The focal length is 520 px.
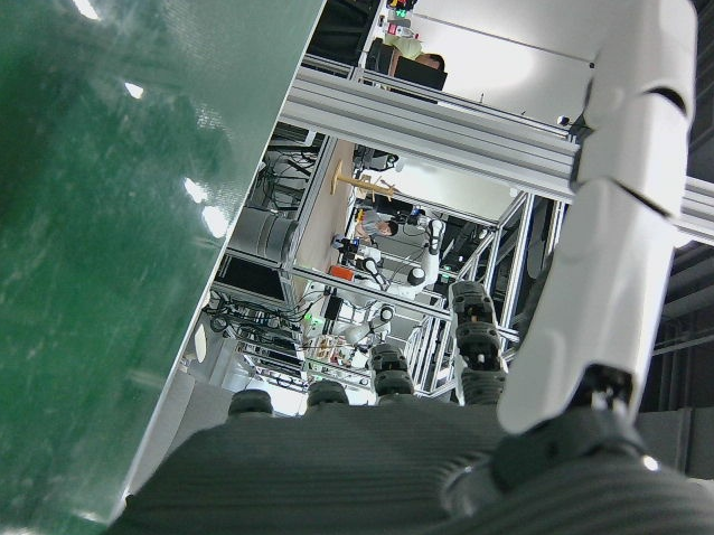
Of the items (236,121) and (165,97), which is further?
(236,121)

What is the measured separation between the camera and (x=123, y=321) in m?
0.201

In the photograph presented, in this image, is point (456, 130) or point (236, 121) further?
point (456, 130)

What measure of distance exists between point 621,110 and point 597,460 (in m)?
0.055

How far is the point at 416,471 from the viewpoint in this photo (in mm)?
88

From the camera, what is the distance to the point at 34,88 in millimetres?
118

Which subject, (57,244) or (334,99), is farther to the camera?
(334,99)

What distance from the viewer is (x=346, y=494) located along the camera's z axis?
0.275 feet

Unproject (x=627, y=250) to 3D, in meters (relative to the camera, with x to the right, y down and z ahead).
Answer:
(0.040, -0.003, 0.077)

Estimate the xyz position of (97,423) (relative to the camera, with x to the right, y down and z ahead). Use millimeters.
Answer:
(-103, 62, 205)

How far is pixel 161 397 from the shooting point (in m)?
0.271

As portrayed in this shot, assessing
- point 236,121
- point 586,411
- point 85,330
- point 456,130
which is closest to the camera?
point 586,411

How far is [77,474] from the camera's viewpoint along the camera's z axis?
0.200 metres

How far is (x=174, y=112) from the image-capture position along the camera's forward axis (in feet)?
0.622

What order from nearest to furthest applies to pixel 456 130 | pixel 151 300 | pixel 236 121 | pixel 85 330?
pixel 85 330
pixel 151 300
pixel 236 121
pixel 456 130

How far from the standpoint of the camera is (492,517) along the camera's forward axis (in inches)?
2.82

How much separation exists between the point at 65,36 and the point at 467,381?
15.9cm

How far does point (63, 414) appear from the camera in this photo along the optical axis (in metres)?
0.176

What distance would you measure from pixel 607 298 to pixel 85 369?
17.2cm

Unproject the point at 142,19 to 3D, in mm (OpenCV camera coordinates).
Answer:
(-63, -73, 152)

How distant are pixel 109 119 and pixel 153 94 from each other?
0.085ft

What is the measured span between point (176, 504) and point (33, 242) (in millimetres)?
86
